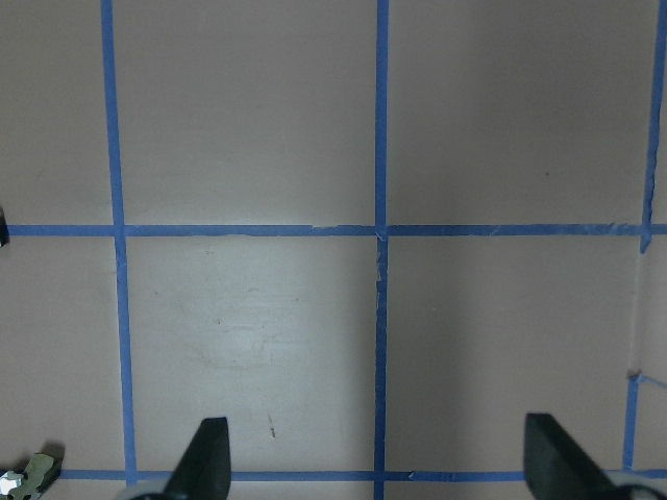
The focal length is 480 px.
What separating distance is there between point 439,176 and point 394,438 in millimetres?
253

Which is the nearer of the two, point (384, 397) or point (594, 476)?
point (594, 476)

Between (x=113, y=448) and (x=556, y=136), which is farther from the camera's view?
(x=113, y=448)

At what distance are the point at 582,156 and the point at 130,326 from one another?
1.456 feet

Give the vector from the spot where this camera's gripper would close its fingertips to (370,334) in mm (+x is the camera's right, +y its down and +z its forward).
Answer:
(20, 21, 295)

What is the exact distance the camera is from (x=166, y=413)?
46.5 centimetres

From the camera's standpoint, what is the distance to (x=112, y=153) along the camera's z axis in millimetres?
436

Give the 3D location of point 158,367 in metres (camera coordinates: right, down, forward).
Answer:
(-0.168, 0.110, 0.459)

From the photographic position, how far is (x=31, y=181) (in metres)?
0.438

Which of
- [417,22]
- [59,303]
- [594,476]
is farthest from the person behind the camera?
[59,303]

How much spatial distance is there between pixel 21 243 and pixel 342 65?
0.335 metres

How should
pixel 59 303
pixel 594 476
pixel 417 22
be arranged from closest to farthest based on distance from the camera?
pixel 594 476, pixel 417 22, pixel 59 303

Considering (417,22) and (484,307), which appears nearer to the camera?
(417,22)

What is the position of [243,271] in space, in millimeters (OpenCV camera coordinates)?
(-86, 18, 448)

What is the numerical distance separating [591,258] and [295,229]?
0.901ft

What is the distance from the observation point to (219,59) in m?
0.426

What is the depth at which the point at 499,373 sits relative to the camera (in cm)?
46.0

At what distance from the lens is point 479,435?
467 mm

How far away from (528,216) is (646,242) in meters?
0.113

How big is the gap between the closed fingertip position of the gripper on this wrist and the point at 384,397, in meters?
0.315

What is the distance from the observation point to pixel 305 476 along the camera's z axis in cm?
47.2

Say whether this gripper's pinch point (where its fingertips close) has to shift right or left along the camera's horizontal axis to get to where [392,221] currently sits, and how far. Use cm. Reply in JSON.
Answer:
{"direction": "right", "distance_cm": 3.9}

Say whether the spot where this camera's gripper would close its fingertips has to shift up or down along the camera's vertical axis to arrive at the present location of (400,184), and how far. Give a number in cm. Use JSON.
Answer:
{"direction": "up", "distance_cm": 11.8}

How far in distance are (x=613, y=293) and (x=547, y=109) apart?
18.1 cm

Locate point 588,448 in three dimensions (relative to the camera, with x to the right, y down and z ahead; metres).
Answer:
(0.245, 0.191, 0.468)

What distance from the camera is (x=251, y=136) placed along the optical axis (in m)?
0.434

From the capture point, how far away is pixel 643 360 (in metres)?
0.458
